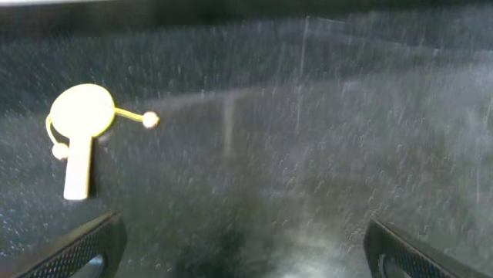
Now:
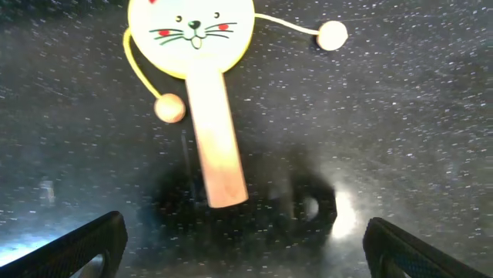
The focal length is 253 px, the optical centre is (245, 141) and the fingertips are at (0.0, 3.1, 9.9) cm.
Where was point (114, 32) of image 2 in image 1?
[42, 121]
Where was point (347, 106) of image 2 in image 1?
[159, 153]
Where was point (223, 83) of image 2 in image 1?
[91, 141]
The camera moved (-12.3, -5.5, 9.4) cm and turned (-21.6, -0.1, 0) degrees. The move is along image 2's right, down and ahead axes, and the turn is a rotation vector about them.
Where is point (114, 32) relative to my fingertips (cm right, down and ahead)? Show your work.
Match in image 1: (42, 121)
Lens distortion: small
With the camera's turn undone = (42, 121) rotated by (21.6, 0.1, 0) degrees = (20, 17)
Shift in x = 20 − 114 = -94 px
Pixels from centre = 20 − 245 = -225 px
Depth = (focal length × move right − pixels from centre × move ahead) ÷ shift = (253 × (-12.3) − (-225) × 9.4) ÷ (-94) = (-3111.9 − (-2115)) ÷ (-94) = -996.9 ÷ (-94) = 10.6 cm
Right of the camera = (x − centre x) × depth ÷ focal length = (114 − 245) × 10.6 ÷ 253 = -5.5 cm
Down from the camera = (y − centre y) × depth ÷ focal length = (32 − 141) × 10.6 ÷ 253 = -4.6 cm
From the fingertips = (right, down, depth) − fingertips = (-5.5, -4.6, 10.6) − (0.0, 3.1, 9.9) = (-5.5, -7.7, 0.7) cm
Is that point where the fingertips would close? no
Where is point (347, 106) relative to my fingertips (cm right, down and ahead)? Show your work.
Match in image 1: (159, 153)
Lens distortion: small
With the camera's turn undone = (159, 153) rotated by (21.6, 0.1, 0) degrees = (155, 54)
Shift in x = 155 − 347 = -192 px
Pixels from centre = 155 − 245 = -90 px
Depth = (focal length × move right − pixels from centre × move ahead) ÷ shift = (253 × (-12.3) − (-90) × 9.4) ÷ (-192) = (-3111.9 − (-846)) ÷ (-192) = -2265.9 ÷ (-192) = 11.8 cm
Right of the camera = (x − centre x) × depth ÷ focal length = (347 − 245) × 11.8 ÷ 253 = 4.8 cm
Down from the camera = (y − centre y) × depth ÷ focal length = (106 − 141) × 11.8 ÷ 253 = -1.6 cm
From the fingertips = (right, down, depth) − fingertips = (4.8, -1.6, 11.8) − (0.0, 3.1, 9.9) = (4.8, -4.7, 1.9) cm
Is that point where the fingertips would close? no
